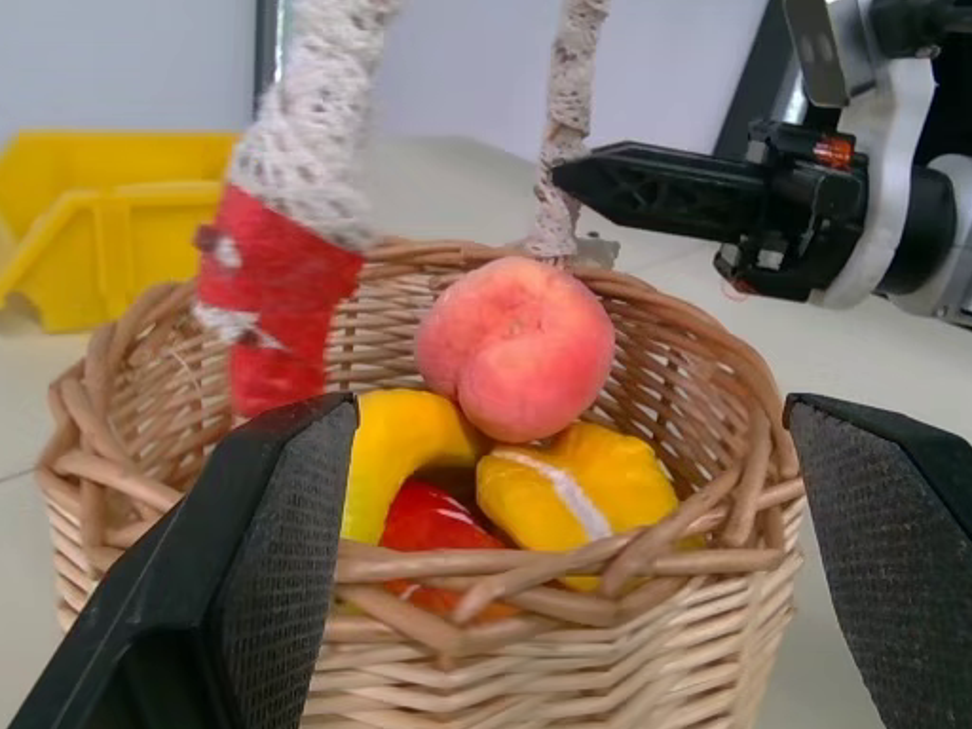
The true width of the peach is 0.060 m.
